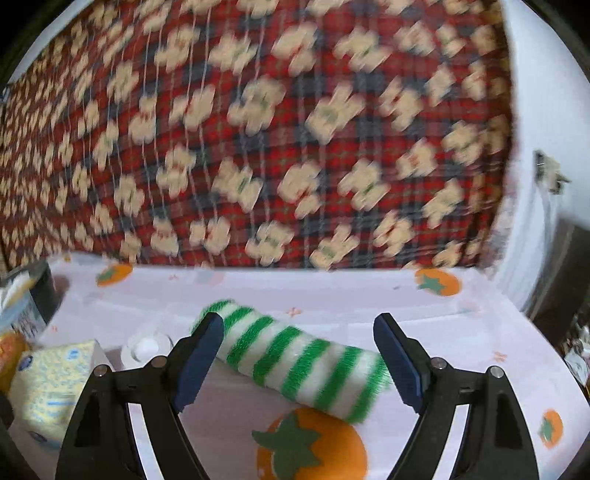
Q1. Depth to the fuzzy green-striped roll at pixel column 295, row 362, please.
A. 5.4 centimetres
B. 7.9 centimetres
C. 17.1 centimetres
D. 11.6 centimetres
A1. C

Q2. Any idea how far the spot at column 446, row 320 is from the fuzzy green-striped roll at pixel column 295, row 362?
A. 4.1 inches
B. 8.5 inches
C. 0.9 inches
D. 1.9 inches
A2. B

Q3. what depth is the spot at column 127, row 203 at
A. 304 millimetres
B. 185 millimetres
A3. A

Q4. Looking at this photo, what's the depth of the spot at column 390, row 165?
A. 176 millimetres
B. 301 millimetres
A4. B

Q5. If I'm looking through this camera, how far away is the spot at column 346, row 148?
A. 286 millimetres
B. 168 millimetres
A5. A

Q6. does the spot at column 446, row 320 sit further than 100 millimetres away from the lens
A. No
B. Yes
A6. B

